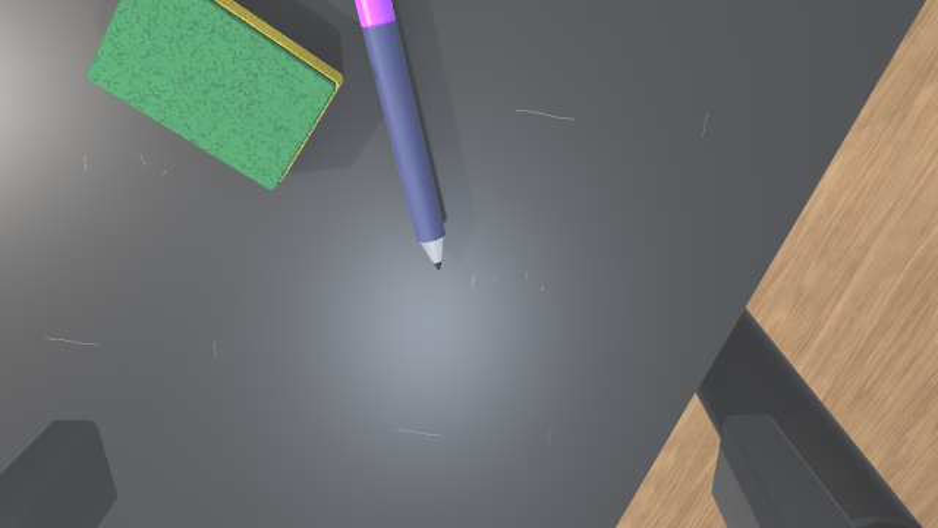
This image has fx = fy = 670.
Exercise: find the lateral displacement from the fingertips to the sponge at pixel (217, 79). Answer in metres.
0.104 metres to the left
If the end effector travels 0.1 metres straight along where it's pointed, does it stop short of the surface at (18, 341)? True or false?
true
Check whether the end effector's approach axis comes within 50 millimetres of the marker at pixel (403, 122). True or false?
true
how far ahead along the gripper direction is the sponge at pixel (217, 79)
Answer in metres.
0.222 metres
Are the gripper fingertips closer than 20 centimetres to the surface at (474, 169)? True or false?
false
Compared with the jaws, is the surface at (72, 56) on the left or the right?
left
